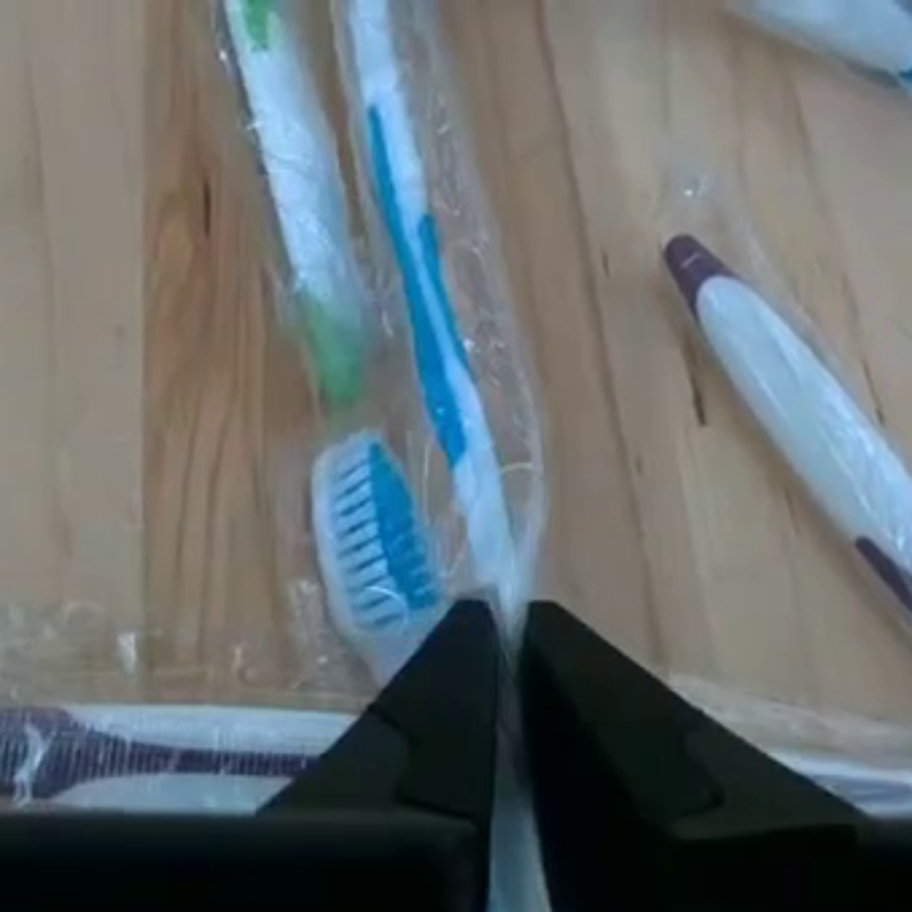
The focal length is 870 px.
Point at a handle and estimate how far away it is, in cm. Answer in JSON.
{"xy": [835, 447], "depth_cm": 14.9}
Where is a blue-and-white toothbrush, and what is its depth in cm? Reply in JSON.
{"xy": [391, 146], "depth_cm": 14.8}
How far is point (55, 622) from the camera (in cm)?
11.9
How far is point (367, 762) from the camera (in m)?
0.07
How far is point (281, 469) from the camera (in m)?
0.13
